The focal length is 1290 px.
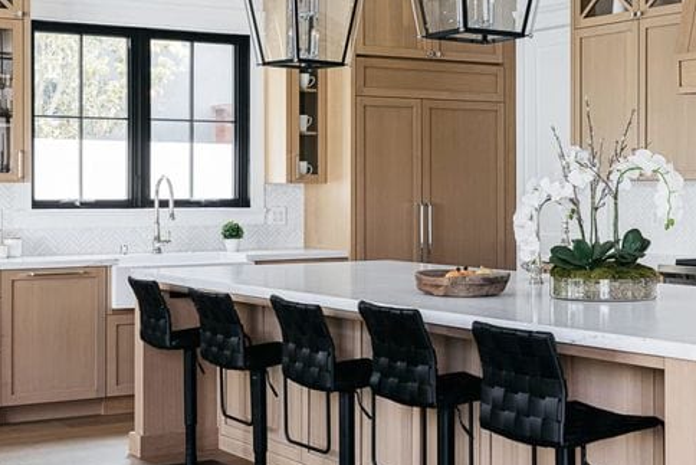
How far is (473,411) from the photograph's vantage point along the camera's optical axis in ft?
14.7

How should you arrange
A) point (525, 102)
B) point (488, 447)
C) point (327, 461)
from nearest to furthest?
point (488, 447) → point (327, 461) → point (525, 102)

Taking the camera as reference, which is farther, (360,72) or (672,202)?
(360,72)

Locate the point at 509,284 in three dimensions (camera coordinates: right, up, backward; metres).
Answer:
(0.64, -0.20, -5.04)

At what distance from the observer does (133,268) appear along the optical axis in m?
7.13

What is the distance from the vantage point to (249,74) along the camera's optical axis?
8370 mm

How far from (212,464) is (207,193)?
2.65 metres

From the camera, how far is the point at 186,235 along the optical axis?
26.6 ft

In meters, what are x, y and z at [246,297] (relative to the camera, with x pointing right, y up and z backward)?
(-0.44, -0.28, -5.75)

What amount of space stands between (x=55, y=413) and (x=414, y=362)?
377 cm

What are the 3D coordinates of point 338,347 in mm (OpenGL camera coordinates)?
(-35, -470, -5311)

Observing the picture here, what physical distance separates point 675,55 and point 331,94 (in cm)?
228

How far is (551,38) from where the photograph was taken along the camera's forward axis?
8.28 m

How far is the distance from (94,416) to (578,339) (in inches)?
177

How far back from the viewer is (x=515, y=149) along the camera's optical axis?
8.49 meters

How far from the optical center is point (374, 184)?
7.93 meters

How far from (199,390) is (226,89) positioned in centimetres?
261

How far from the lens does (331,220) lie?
321 inches

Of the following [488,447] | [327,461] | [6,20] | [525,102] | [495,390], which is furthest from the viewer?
[525,102]

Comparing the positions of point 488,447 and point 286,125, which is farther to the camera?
point 286,125

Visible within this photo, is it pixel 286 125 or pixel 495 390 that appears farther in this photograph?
pixel 286 125

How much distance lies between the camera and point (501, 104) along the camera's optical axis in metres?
8.39

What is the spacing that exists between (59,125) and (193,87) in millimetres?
879
